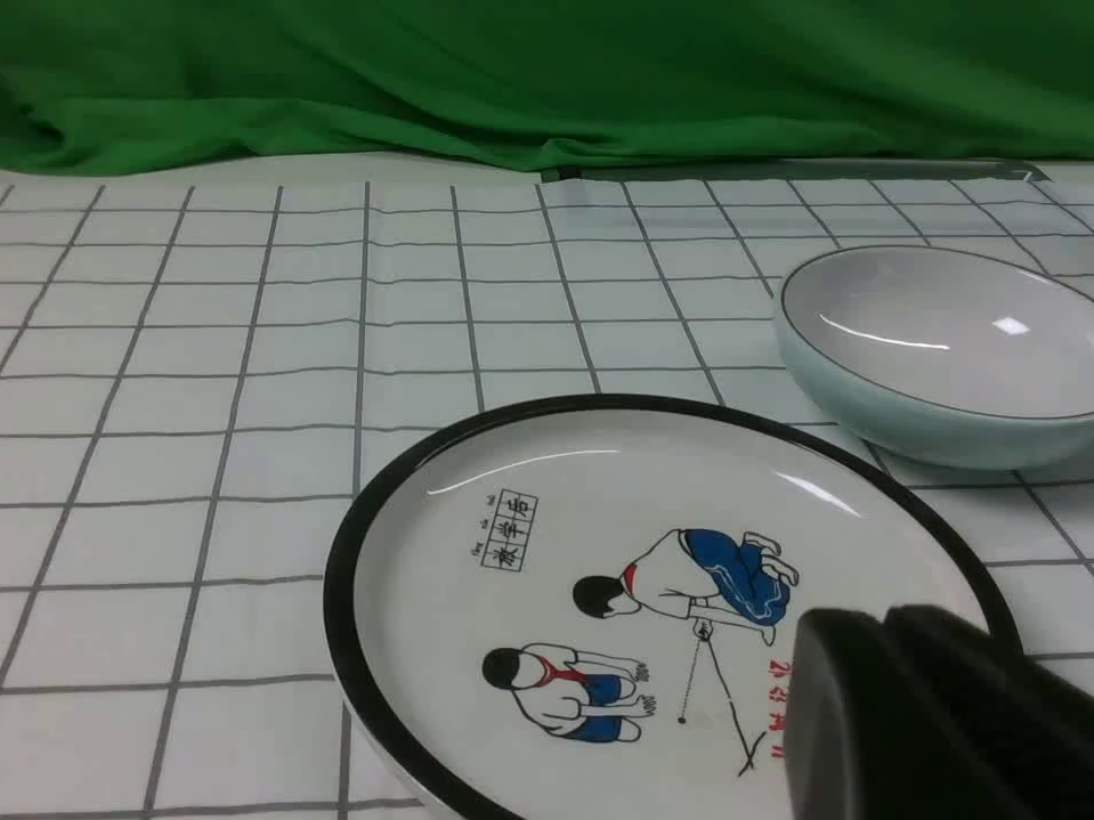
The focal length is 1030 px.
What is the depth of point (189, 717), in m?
0.273
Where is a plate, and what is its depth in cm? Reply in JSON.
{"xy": [584, 557], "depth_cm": 32.0}
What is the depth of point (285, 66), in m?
0.595
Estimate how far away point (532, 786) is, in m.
0.253
